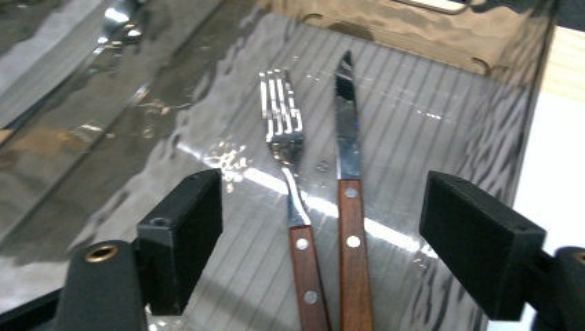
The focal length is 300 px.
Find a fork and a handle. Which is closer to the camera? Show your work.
Fork: pixel (280, 113), depth ≈ 21.0 cm
Handle: pixel (353, 272), depth ≈ 15.6 cm
Compare the depths: 15.6 < 21.0
Answer: handle
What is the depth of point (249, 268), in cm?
16.9
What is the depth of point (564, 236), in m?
0.163
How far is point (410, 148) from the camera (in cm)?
19.2
